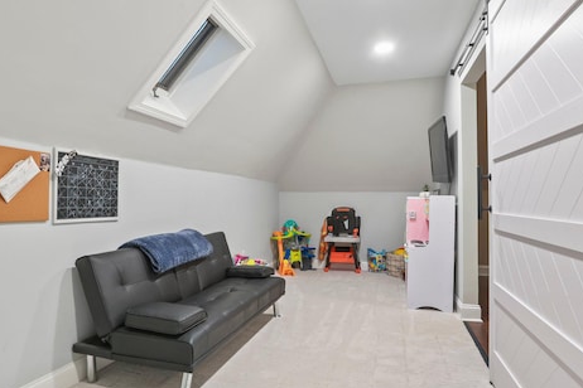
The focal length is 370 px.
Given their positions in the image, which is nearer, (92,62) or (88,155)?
(92,62)

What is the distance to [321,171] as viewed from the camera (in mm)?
6566

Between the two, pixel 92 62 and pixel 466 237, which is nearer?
pixel 92 62

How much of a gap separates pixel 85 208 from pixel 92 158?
14.1 inches

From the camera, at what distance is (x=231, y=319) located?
2.58 m

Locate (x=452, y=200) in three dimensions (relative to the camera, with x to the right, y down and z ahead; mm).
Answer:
(1741, 78, 4173)

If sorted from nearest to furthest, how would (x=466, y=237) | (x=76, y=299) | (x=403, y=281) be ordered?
1. (x=76, y=299)
2. (x=466, y=237)
3. (x=403, y=281)

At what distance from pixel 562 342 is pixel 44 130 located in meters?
2.75

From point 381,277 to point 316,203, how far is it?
5.86 feet

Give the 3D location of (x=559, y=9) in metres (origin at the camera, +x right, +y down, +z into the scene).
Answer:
(1.07, -0.74, 1.58)

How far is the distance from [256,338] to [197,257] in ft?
2.87

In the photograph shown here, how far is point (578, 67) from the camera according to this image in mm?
1430

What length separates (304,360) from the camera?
2777mm

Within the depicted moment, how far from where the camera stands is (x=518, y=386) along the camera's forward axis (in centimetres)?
202

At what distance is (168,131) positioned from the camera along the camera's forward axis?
3131 mm

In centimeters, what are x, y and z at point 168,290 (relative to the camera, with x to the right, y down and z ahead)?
(-96, 75, 281)

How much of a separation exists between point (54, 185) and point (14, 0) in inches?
41.5

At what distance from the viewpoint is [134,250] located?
2.66m

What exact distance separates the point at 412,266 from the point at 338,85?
2.75m

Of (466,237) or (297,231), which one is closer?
(466,237)

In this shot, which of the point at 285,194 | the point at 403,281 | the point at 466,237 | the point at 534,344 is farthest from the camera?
the point at 285,194

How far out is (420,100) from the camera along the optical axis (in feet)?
17.8

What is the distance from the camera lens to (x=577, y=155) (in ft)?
4.75
